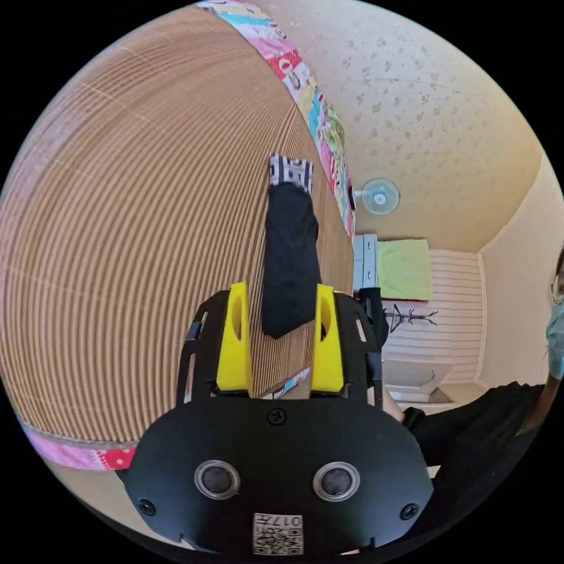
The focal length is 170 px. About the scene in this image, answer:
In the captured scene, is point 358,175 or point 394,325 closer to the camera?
point 358,175

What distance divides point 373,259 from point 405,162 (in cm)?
142.5

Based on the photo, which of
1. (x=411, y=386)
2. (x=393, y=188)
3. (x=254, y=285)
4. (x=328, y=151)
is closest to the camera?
(x=254, y=285)

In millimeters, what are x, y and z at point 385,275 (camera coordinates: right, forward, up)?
(1535, 2252, 206)

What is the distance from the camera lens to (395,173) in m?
1.179

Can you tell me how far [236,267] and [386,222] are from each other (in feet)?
8.176

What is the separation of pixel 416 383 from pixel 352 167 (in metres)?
2.972

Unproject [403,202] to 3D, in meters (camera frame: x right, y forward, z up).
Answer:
(1.428, 1.537, 1.039)

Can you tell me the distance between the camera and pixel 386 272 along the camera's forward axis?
7.392ft

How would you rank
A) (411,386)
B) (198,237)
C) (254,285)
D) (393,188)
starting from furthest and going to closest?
(411,386) > (393,188) > (254,285) > (198,237)

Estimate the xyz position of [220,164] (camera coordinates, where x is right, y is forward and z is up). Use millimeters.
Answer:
(-87, 174, 166)

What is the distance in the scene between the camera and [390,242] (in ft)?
7.485

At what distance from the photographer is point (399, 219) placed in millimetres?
1836

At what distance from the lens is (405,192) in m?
1.369

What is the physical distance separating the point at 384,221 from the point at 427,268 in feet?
3.329

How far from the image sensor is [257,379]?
0.266 metres

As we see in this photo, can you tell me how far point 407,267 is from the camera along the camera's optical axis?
2.118 m

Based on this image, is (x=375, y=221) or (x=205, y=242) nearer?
(x=205, y=242)

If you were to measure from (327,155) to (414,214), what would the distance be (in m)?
1.714

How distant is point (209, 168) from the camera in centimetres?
16.1

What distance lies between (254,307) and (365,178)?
1843 millimetres

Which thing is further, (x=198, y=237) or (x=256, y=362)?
(x=256, y=362)

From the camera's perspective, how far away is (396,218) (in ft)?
6.012
